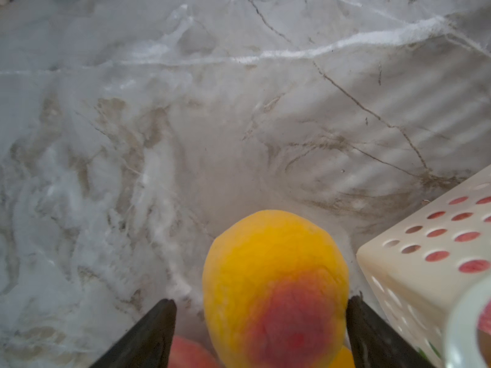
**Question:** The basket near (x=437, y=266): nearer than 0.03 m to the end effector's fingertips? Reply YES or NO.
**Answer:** NO.

